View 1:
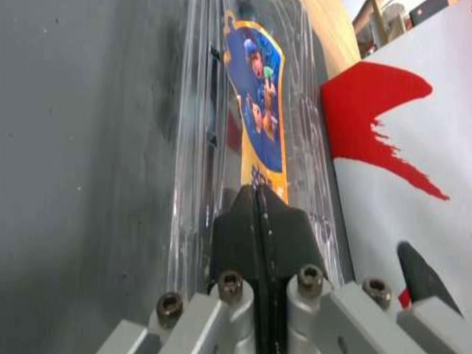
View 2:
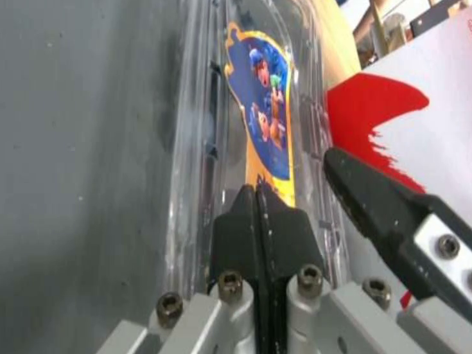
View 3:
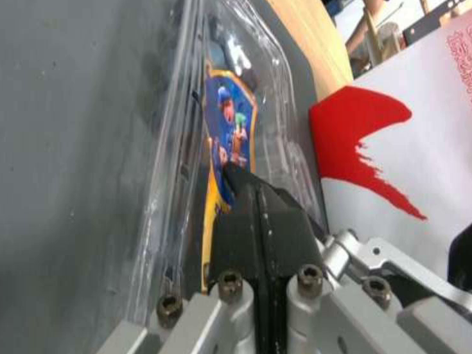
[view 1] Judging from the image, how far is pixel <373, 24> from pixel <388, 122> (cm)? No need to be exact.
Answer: 129 centimetres.
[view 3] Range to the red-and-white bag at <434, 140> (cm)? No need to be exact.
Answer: 26 centimetres.
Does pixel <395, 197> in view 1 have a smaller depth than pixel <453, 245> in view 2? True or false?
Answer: False.
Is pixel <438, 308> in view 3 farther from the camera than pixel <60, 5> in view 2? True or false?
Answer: False.
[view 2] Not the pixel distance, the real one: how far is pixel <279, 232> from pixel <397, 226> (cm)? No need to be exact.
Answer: 4 centimetres.
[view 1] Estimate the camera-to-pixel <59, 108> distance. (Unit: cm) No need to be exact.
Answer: 10 centimetres.
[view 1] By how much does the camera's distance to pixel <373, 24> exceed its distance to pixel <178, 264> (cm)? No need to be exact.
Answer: 126 centimetres.
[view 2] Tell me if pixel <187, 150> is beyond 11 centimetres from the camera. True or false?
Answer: True.
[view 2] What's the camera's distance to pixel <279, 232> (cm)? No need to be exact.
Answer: 11 centimetres.
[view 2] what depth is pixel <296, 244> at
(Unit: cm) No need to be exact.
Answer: 11 centimetres.
